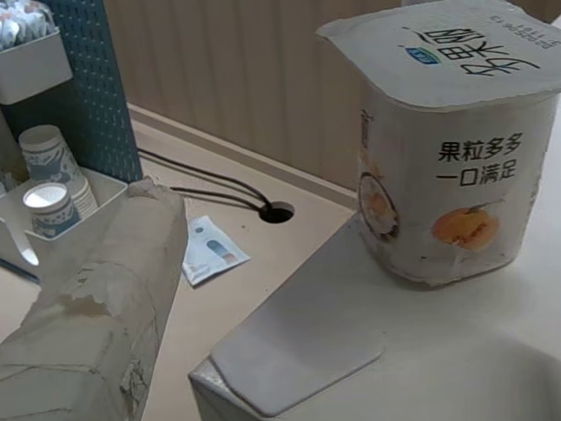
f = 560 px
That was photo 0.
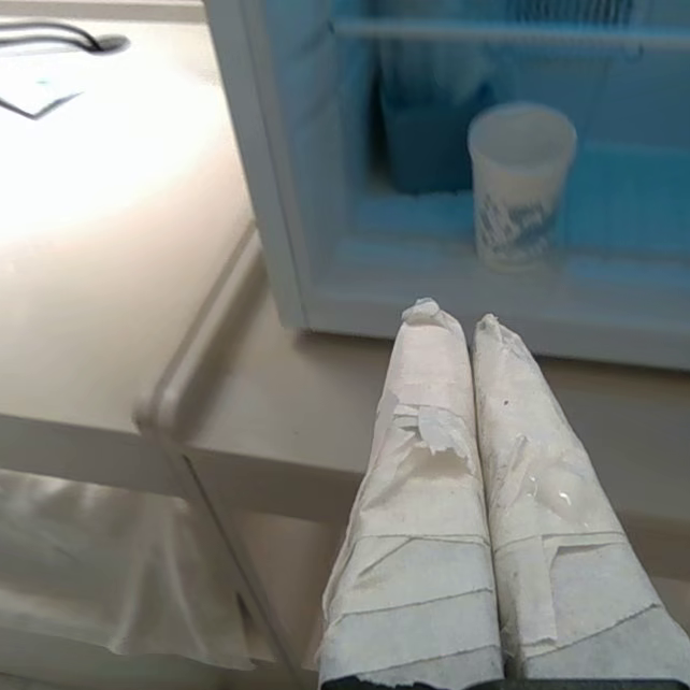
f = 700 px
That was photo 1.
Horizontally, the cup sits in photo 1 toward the right.
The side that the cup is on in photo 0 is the left.
